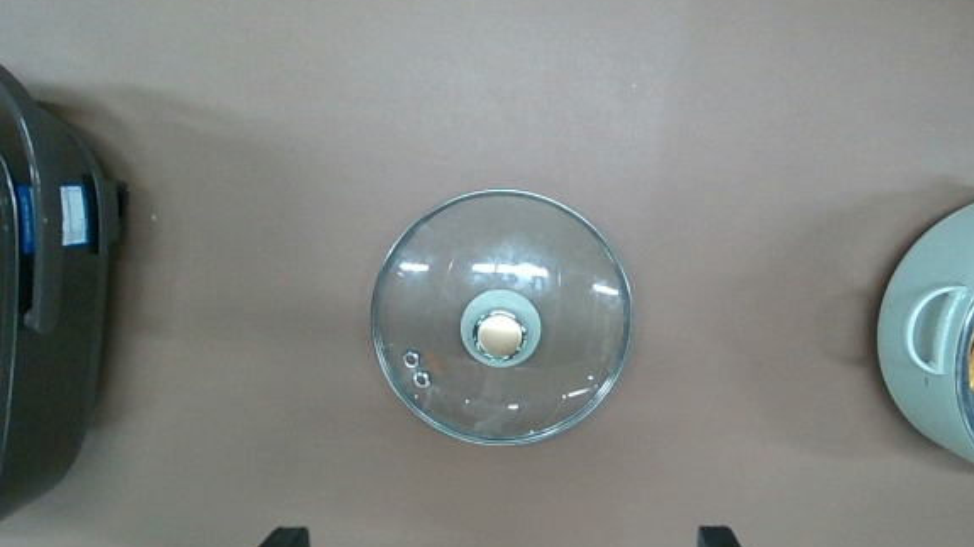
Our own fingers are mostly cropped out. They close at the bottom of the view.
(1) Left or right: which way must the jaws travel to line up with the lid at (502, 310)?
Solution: left
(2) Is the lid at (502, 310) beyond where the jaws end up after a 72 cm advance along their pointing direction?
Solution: no
